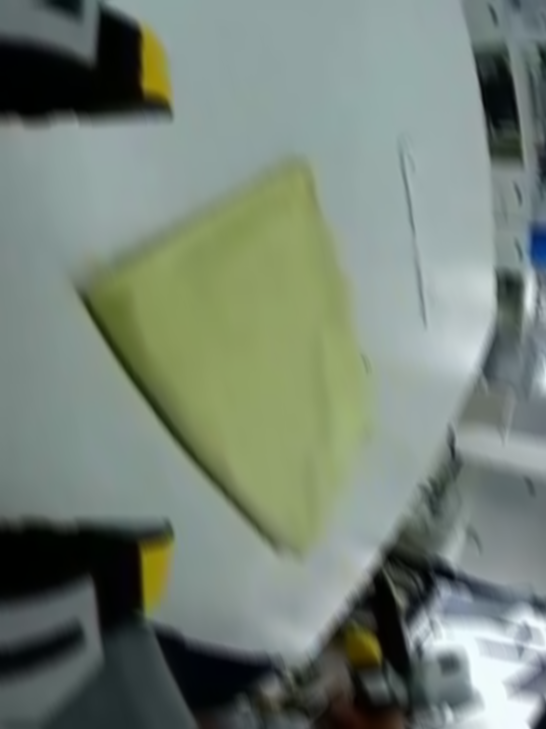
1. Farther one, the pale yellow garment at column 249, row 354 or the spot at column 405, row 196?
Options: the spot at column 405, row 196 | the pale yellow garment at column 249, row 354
the spot at column 405, row 196
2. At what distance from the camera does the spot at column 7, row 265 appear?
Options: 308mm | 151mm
151mm
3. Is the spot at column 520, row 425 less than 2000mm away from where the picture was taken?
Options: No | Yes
No
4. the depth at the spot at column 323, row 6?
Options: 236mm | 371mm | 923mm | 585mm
236mm
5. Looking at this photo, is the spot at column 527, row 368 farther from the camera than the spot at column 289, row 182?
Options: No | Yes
Yes
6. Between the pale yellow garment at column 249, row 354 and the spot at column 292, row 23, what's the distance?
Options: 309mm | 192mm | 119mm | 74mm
309mm
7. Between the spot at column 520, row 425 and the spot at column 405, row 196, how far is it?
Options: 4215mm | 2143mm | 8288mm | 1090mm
4215mm
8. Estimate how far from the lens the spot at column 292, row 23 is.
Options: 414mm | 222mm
222mm
